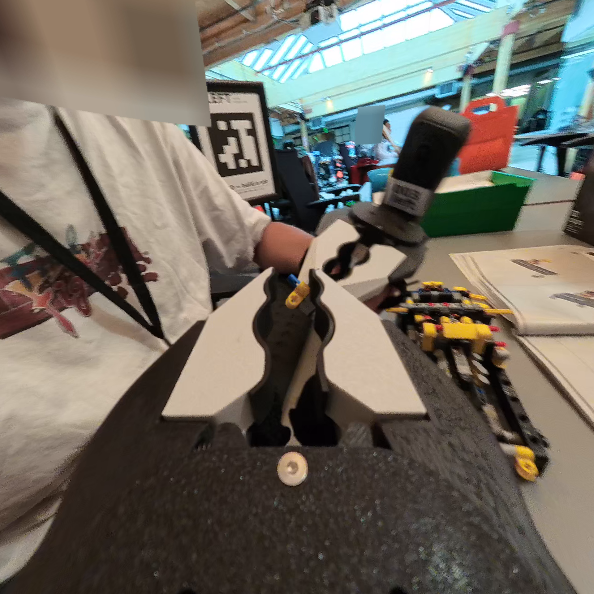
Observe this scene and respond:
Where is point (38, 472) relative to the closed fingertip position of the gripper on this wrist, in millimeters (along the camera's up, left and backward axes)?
(-154, 205, -46)

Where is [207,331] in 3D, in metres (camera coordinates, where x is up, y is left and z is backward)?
(-0.013, 0.032, -0.090)

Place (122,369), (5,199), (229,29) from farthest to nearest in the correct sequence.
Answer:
(229,29)
(122,369)
(5,199)

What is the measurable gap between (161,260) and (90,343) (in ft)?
0.408

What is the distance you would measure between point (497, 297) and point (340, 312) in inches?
13.18

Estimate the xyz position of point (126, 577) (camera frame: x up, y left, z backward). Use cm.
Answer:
(-4.2, 2.6, -3.8)

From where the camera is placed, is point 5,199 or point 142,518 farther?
point 5,199

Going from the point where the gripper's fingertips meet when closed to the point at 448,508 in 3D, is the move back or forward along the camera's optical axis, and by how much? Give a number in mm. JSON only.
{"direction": "back", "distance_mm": 108}

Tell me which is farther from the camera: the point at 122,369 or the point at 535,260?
the point at 535,260

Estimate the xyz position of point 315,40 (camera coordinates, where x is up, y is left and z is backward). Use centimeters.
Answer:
(417.8, -30.5, -406.2)

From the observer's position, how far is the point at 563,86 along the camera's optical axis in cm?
439.9

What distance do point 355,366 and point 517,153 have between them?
18.910ft

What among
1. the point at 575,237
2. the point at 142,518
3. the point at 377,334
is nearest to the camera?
the point at 142,518

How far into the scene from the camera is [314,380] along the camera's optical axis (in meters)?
0.272

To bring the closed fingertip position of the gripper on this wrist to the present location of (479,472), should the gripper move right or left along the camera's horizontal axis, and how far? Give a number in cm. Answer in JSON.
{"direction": "right", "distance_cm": 3.9}

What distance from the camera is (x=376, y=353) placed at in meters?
0.081

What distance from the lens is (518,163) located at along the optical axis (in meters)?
3.879

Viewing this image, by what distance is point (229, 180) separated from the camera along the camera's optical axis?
721 mm

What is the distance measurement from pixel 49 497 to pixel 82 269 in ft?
0.669

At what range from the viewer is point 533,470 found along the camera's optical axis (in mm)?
152

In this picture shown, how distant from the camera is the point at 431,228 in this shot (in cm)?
58.5

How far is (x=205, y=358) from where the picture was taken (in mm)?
79

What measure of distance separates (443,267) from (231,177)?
604 mm

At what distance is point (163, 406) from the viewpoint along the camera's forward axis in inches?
2.57

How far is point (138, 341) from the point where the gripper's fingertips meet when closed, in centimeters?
22.8

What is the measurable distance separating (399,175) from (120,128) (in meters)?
0.320

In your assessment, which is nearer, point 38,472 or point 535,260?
point 38,472
